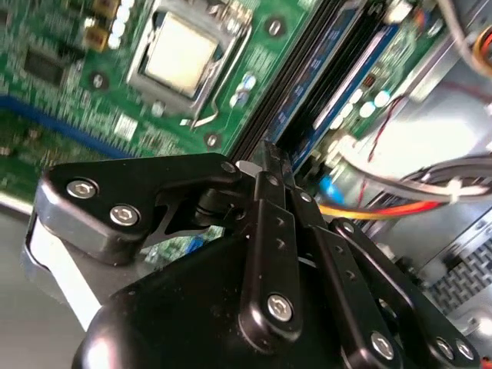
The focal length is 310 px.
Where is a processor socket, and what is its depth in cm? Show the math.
Position in the image: (181, 57)
Endpoints: (142, 35), (217, 78)
Span in pixels = √((217 - 142)² + (78 - 35)²) = 86 px
Real span ≈ 4.5 cm
Depth = focal length · real span / span in pixels = 310 · 4.5 / 86 = 16.2 cm
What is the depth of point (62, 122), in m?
0.189
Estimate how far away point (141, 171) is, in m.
0.094
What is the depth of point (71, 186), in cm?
7.6
